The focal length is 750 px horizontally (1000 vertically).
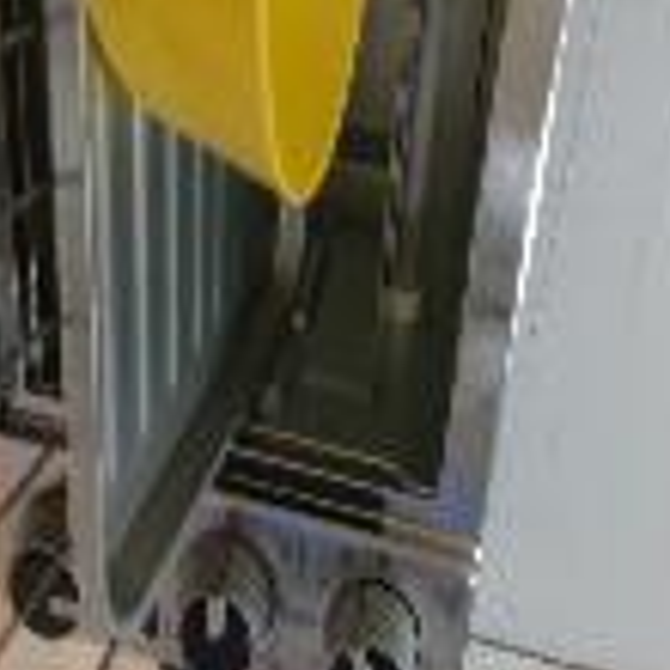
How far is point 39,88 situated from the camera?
283 millimetres

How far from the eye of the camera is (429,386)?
13.50 inches

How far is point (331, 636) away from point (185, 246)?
12.8cm

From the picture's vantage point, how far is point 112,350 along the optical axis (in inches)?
7.90

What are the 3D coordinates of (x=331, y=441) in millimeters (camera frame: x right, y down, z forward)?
(-1, 33, 308)

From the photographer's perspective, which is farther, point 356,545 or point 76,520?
point 356,545

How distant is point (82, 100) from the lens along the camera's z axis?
0.504 ft

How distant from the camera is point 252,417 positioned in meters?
0.308

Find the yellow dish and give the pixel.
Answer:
(234, 51)

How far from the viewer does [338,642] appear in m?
0.287

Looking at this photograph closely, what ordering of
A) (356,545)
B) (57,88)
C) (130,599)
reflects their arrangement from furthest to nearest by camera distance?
(356,545), (130,599), (57,88)

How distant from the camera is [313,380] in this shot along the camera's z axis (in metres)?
0.335

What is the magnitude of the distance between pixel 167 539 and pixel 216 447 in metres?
0.041

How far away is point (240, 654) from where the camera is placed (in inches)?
11.39

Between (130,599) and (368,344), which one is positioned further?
(368,344)

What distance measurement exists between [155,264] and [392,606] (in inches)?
5.43

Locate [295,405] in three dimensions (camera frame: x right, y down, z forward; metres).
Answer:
(-0.017, 0.022, 0.320)

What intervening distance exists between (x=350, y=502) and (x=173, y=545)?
0.084 m
